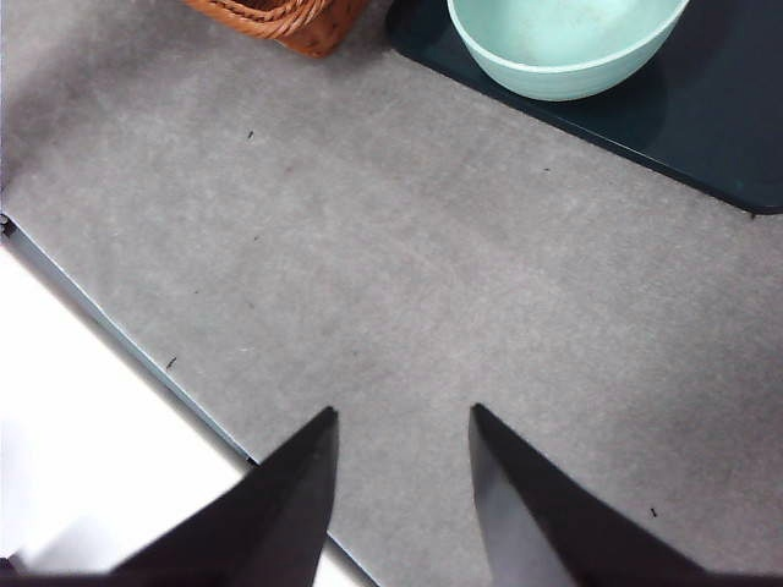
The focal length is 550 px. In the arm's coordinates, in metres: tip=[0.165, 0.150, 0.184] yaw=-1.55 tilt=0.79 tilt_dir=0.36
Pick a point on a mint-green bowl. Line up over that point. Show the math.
Mint-green bowl: at (551, 49)
Going straight down, the gripper lands at: (506, 468)
Gap right in the image ≈ 0.041 m
Gap up in the image ≈ 0.232 m
Image right, in the arm's axes = (cos(yaw), sin(yaw)) = (cos(-1.55), sin(-1.55)) = (0.021, -1.000)
Image up, in the arm's axes = (-sin(yaw), cos(yaw)) = (1.000, 0.021)
Move = gap right × image right + gap up × image up = 0.041 × (0.021, -1.000) + 0.232 × (1.000, 0.021) = (0.233, -0.036) m
New position = tip + move = (0.165, 0.150) + (0.233, -0.036) = (0.398, 0.114) m
Length of the move = √(0.233² + (-0.036)²) = 0.236 m
Lined up already (within 0.02 m)? 0.236 ≥ 0.02, so no
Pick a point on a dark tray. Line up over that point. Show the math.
Dark tray: at (697, 116)
Going straight down, the gripper lands at: (506, 468)
Gap right in the image ≈ 0.110 m
Gap up in the image ≈ 0.174 m
Image right, in the arm's axes = (cos(yaw), sin(yaw)) = (cos(-1.55), sin(-1.55)) = (0.021, -1.000)
Image up, in the arm's axes = (-sin(yaw), cos(yaw)) = (1.000, 0.021)
Move = gap right × image right + gap up × image up = 0.110 × (0.021, -1.000) + 0.174 × (1.000, 0.021) = (0.176, -0.106) m
New position = tip + move = (0.165, 0.150) + (0.176, -0.106) = (0.341, 0.044) m
Length of the move = √(0.176² + (-0.106)²) = 0.205 m
Lined up already (within 0.02 m)? 0.205 ≥ 0.02, so no
